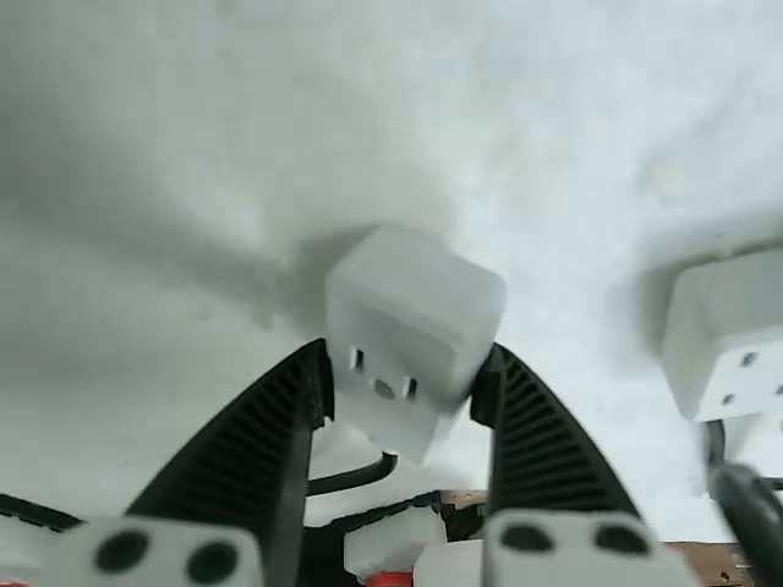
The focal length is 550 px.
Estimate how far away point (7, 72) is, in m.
0.086
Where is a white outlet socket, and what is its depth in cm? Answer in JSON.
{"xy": [414, 321], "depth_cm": 11.1}
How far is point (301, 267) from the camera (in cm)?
12.4
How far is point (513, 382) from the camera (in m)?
0.118
